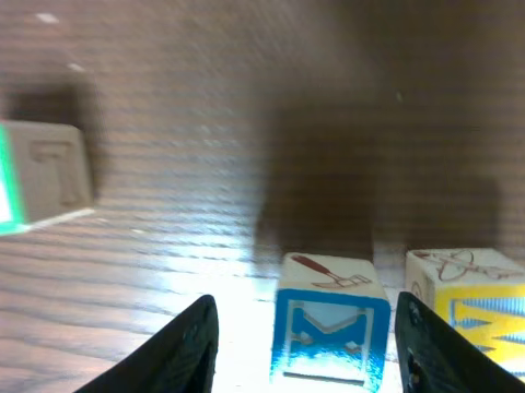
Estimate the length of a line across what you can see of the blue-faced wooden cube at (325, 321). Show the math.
True size ≈ 2.9 cm
Endpoints: (276, 317), (387, 326)
Apparent size = sqrt((387 - 276)^2 + (326 - 317)^2) = 111 px
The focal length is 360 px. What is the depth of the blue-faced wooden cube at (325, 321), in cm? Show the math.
Depth = focal length * true size / apparent size = 360 * 2.9 / 111 = 9.4 cm
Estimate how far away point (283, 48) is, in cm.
11.3
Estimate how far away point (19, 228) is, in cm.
9.4
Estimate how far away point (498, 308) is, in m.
0.091
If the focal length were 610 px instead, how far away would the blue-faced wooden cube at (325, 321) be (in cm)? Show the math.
Depth = focal length * true size / apparent size = 610 * 2.9 / 111 = 15.9 cm
